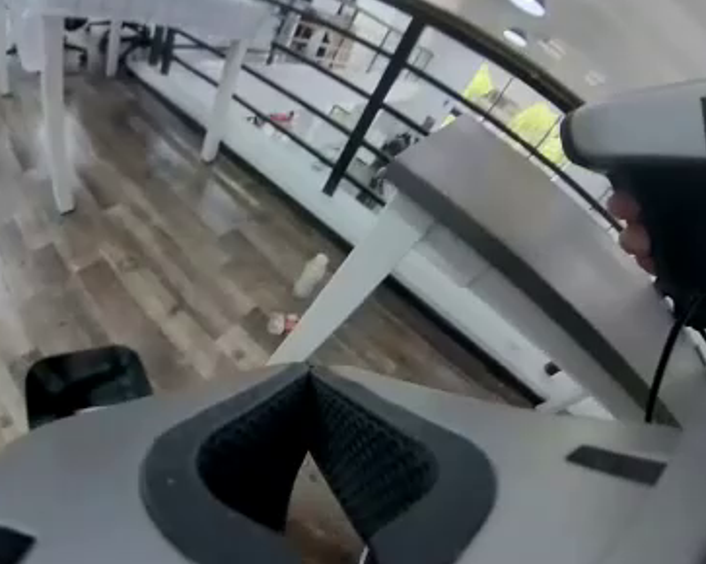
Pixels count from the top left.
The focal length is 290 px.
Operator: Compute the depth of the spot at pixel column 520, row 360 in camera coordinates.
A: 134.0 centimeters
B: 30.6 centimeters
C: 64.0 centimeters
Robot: A
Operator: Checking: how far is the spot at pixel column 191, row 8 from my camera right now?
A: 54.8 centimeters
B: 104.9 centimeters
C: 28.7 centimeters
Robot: A
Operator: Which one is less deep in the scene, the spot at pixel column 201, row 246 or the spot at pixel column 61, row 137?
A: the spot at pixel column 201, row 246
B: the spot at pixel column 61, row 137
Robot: B
